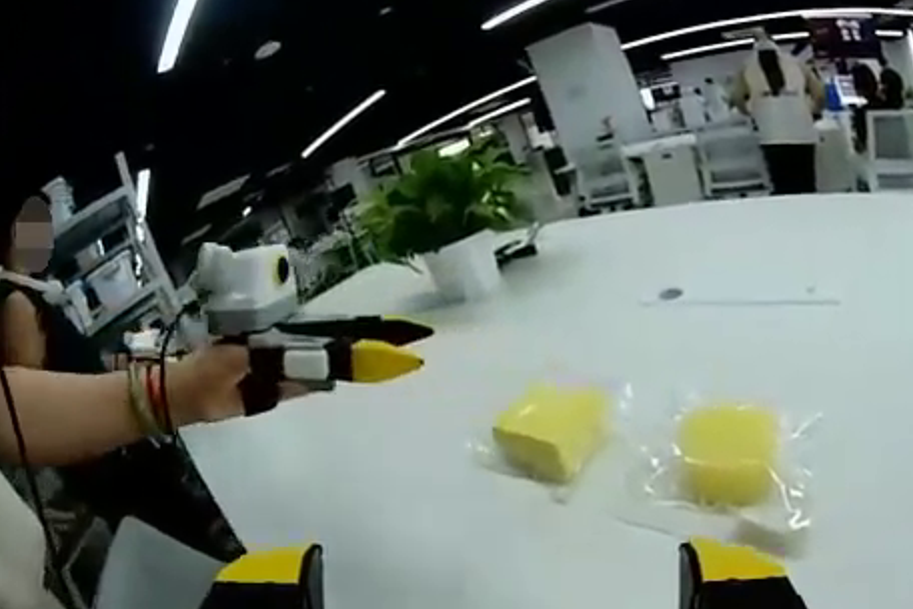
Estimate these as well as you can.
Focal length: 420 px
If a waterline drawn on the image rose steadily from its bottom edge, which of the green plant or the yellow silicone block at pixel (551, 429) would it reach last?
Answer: The green plant
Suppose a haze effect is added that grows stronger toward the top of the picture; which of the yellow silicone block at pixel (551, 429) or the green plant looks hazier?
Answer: The green plant
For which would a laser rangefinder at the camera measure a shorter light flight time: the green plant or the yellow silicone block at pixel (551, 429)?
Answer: The yellow silicone block
